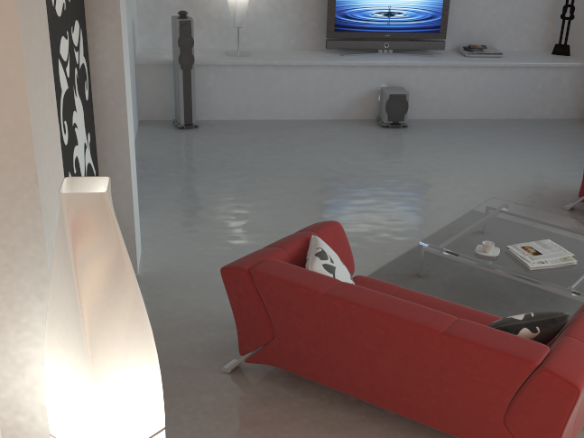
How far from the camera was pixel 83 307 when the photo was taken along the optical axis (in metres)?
1.93

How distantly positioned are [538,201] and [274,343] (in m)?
3.64

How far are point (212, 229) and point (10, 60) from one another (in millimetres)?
4102

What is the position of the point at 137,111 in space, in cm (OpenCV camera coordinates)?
(-162, -112, 852)

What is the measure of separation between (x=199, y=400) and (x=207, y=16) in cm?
583

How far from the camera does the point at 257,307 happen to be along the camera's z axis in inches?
156

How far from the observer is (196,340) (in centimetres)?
462

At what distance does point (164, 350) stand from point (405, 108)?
16.3 feet

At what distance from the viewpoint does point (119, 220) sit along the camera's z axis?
5206mm

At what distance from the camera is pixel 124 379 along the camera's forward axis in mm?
2049

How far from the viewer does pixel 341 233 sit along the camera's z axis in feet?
14.9

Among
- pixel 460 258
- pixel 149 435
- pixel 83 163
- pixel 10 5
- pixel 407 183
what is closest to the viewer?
pixel 10 5

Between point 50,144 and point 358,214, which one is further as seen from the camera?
point 358,214

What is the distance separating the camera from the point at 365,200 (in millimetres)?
6728

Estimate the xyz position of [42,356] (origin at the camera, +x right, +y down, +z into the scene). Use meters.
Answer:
(-0.73, 0.41, 2.36)

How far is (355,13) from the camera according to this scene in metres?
8.91

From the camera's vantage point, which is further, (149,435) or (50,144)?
(50,144)

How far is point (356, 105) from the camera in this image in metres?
8.94

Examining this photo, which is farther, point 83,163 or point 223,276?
point 83,163

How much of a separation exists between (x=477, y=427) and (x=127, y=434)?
191 cm

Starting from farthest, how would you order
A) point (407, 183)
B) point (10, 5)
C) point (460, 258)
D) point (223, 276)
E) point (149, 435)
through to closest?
point (407, 183) > point (460, 258) > point (223, 276) > point (149, 435) > point (10, 5)

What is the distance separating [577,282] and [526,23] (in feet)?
17.8

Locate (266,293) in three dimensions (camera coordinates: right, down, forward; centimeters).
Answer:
(-12, 36, 386)
